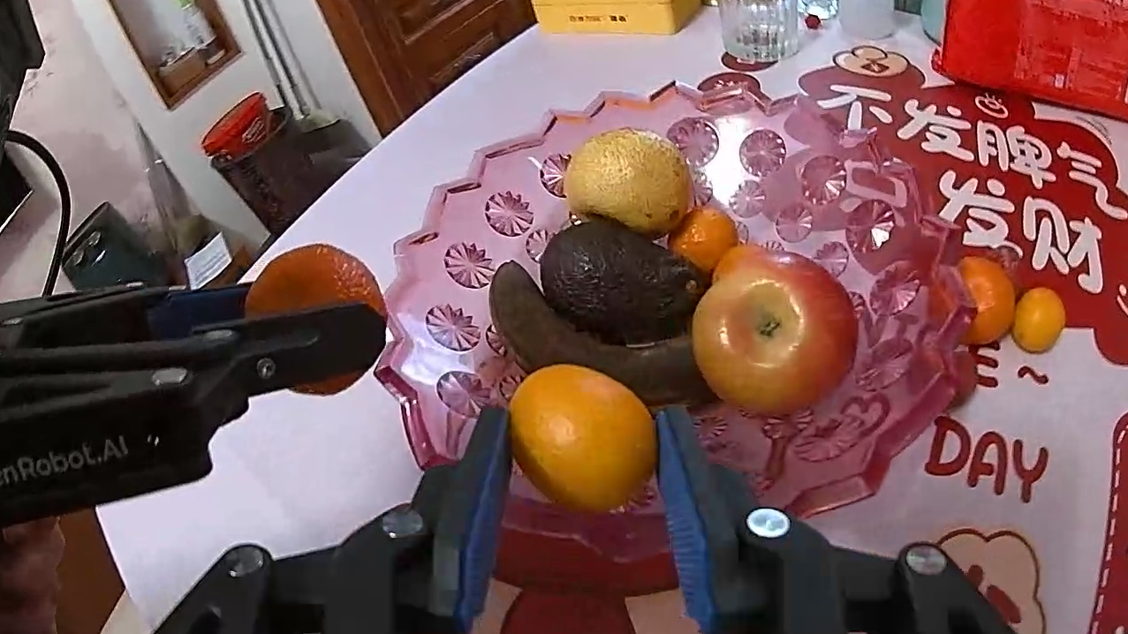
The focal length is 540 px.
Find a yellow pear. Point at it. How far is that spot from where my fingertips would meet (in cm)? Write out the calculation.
Where the fingertips would meet: at (587, 428), depth ≈ 12.9 cm
Yellow pear: at (625, 179), depth ≈ 26.2 cm
Ahead = object depth - fingertip depth = 26.2 - 12.9 = 13.3 cm
Right of the fingertips ≈ 2.0 cm
Down from the fingertips ≈ -8.6 cm
Total distance = sqrt(ahead^2 + right^2 + down^2) = sqrt(13.3^2 + 2.0^2 + (-8.6)^2) = 16.0 cm
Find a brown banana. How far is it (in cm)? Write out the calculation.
Position in the image: (554, 347)
Edge pixels: (490, 304), (713, 398)
Apparent span = sqrt((713 - 490)^2 + (398 - 304)^2) = 242 px
Real span ≈ 11.8 cm
Depth = focal length * real span / apparent span = 540 * 11.8 / 242 = 26.3 cm
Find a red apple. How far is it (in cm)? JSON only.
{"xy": [771, 330], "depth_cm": 19.8}
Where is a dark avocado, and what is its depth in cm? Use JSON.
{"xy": [616, 280], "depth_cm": 25.9}
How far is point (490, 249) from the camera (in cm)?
30.8
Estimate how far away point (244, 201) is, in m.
1.245
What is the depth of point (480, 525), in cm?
8.0
